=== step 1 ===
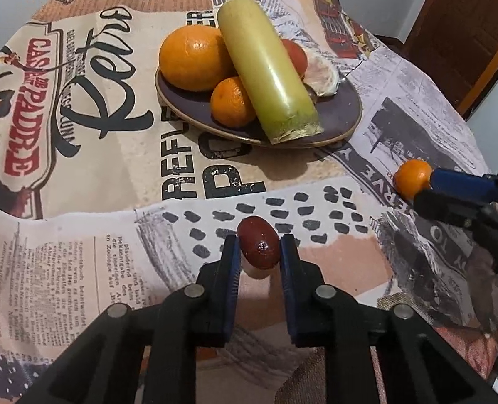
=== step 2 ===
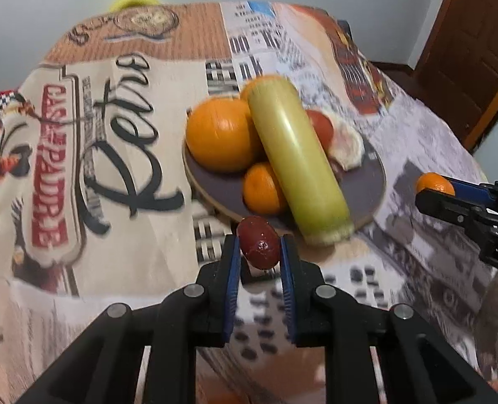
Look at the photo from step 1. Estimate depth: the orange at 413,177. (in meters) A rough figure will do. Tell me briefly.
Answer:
Maybe 0.17 meters.
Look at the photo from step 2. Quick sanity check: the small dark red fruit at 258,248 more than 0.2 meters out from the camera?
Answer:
nope
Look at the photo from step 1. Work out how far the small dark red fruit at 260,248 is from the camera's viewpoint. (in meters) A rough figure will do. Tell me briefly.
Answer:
Close to 0.11 meters.
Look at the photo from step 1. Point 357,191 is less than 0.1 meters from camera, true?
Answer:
nope
